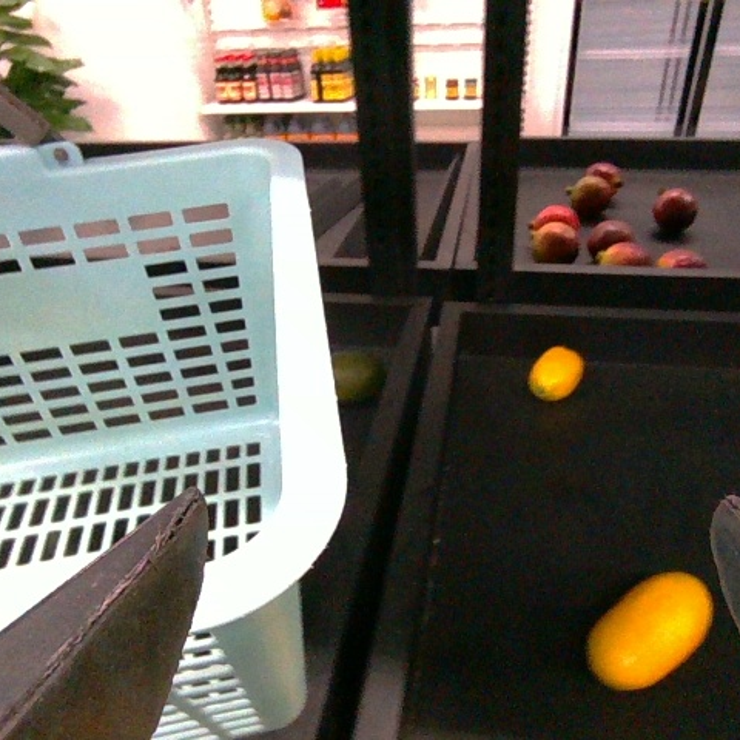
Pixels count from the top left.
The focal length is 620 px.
Prompt: Please report the distance between the lens and the small yellow oval fruit at x=557, y=370. (Unit: centimetres)
Response: about 73 centimeters

Prompt: open gripper how much for the small yellow oval fruit at x=557, y=370 in centimetres?
Response: about 6 centimeters

